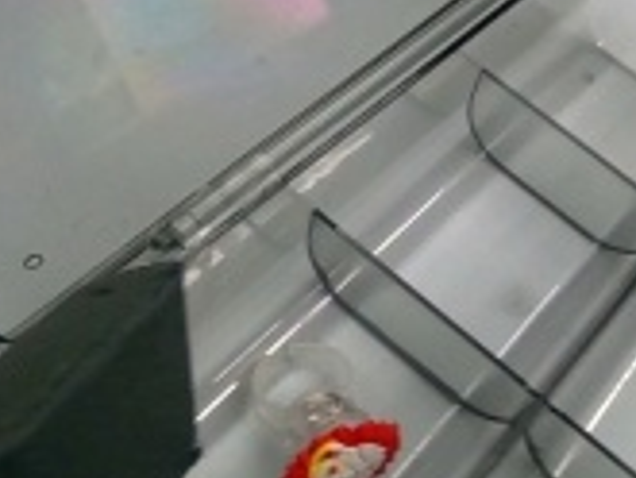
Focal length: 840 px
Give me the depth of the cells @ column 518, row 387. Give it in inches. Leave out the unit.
6.2
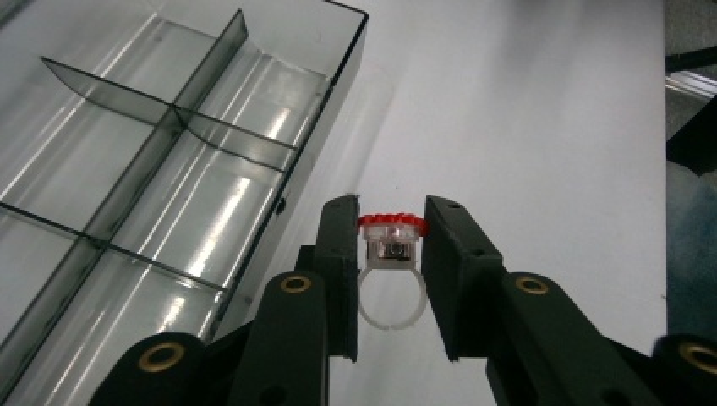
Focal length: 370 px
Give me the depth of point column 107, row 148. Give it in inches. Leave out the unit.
6.5
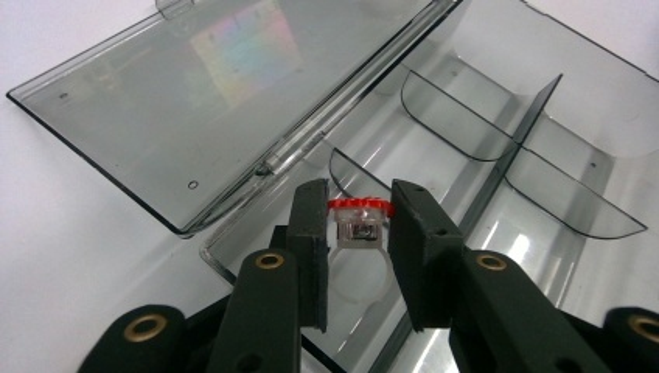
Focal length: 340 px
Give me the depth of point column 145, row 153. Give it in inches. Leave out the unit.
5.7
